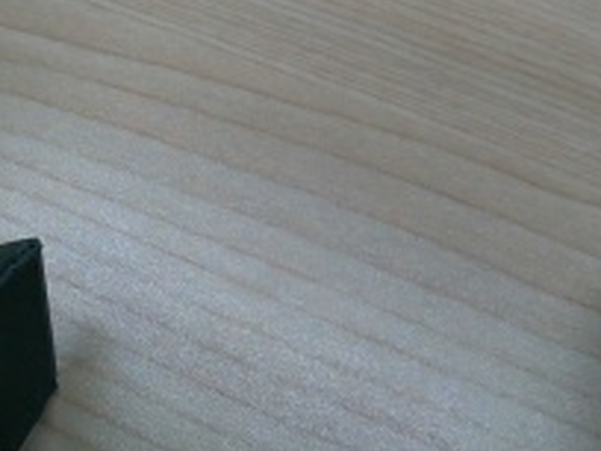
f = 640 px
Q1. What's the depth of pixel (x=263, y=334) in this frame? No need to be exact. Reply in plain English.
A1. Somewhere near 10 cm.

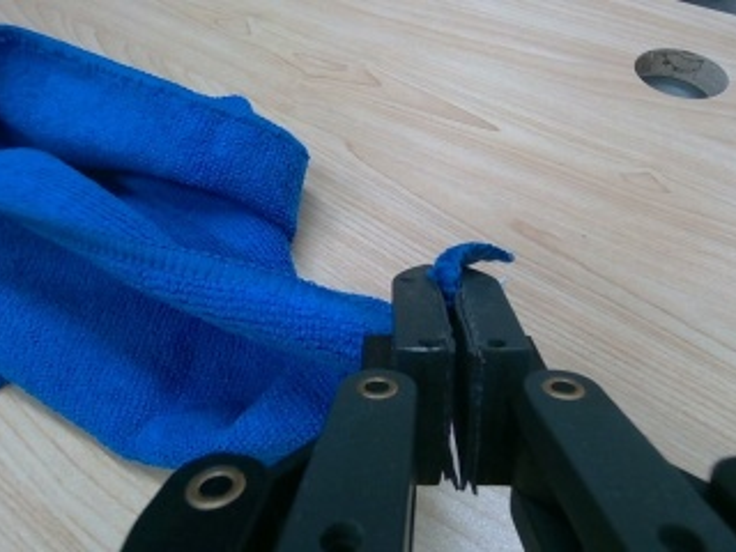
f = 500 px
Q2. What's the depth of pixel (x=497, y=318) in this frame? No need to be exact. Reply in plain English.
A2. Somewhere near 8 cm.

